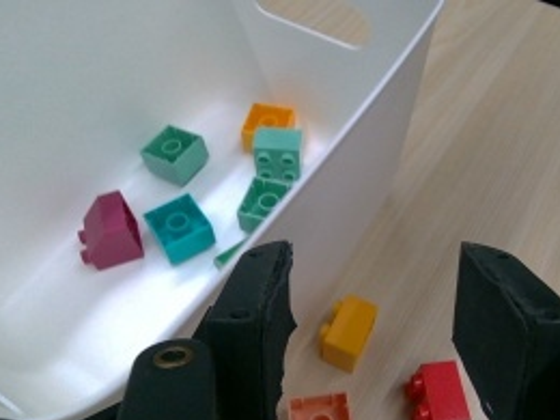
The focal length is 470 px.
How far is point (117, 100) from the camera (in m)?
0.294
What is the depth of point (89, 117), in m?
0.282
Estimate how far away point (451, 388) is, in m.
0.236
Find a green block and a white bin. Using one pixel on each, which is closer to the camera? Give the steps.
Green block: at (175, 156), depth ≈ 31.7 cm
White bin: at (33, 89), depth ≈ 24.4 cm
Depths: 24.4 < 31.7
Answer: white bin
